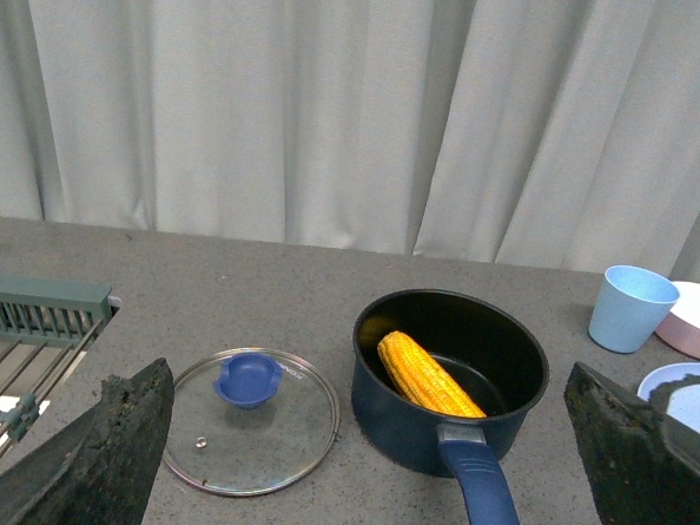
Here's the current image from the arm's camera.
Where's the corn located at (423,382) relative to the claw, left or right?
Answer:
right
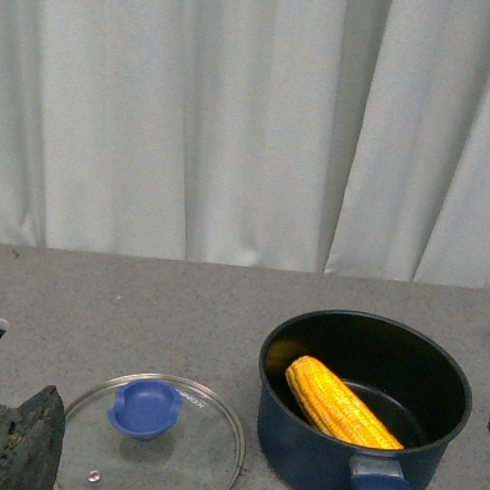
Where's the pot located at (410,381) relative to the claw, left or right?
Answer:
right
